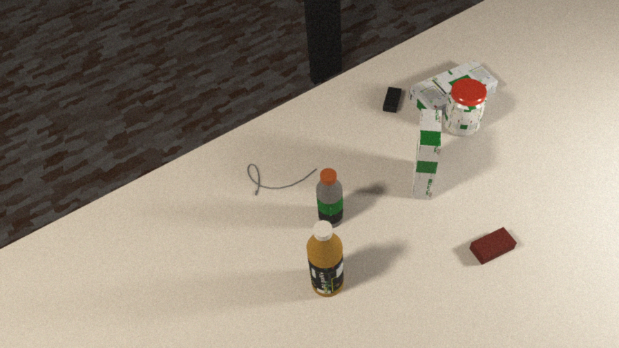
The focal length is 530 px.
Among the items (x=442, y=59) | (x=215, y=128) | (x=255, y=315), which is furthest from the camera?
(x=215, y=128)

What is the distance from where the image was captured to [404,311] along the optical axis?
931mm

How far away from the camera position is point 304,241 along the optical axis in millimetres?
1030

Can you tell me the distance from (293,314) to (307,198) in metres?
0.251

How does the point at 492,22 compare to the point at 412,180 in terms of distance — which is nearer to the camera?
the point at 412,180

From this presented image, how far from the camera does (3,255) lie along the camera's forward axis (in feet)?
3.471

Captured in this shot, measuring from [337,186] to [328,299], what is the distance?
203 mm

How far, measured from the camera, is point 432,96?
119.2cm

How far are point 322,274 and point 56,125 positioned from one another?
216.3 centimetres

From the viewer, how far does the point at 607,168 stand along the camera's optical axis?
1.086 metres

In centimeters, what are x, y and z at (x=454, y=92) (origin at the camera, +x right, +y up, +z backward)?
(30.0, 17.0, -109.9)

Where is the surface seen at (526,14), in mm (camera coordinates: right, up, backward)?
(573, 421, -1403)

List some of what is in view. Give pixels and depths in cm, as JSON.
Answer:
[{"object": "box", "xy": [426, 153], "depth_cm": 95.7}, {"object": "jar", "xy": [465, 107], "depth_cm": 109.4}, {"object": "block", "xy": [492, 245], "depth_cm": 97.1}]

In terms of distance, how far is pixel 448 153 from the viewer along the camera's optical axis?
3.733 feet

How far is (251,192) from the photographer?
1.111 meters

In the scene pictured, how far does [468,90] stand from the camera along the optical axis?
1100 millimetres

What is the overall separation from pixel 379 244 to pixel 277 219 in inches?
8.23

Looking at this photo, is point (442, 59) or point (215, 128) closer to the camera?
point (442, 59)
